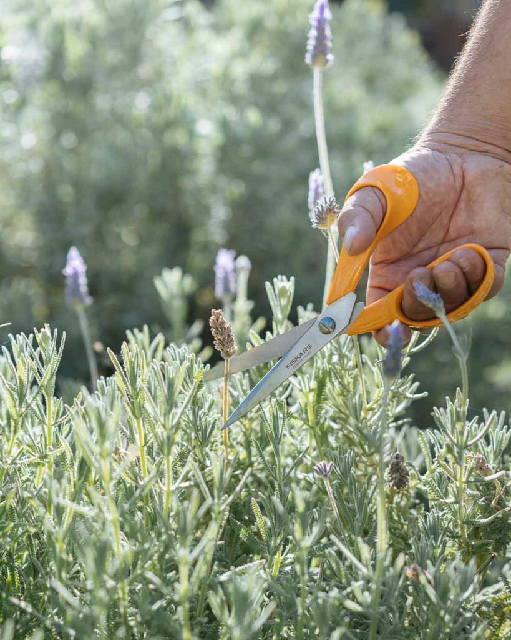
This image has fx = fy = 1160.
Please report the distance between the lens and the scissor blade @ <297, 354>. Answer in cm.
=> 72.3 cm
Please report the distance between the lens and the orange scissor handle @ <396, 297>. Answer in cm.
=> 74.6 cm
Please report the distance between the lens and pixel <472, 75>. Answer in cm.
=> 85.3 cm
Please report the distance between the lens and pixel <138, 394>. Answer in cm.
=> 64.1 cm
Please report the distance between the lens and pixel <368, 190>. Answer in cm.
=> 76.7 cm
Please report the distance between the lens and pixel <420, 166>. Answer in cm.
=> 81.8 cm
